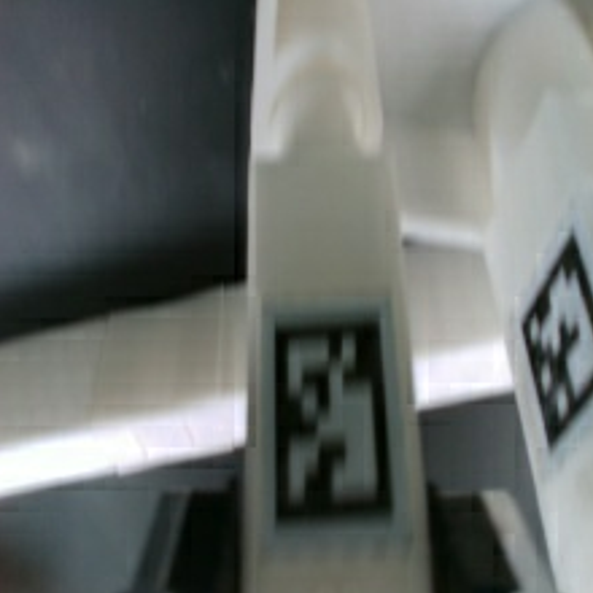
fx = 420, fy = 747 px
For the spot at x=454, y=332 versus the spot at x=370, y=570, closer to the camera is the spot at x=370, y=570.
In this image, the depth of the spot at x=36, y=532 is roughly 27.9 cm.
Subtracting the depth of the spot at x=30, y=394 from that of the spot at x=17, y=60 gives -4.5 cm.
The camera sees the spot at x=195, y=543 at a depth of 7.5 cm.
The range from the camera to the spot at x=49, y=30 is 12.5 cm.
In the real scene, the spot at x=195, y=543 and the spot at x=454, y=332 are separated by 10.9 cm, point to point.
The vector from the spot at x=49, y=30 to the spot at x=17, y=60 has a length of 1.3 cm.
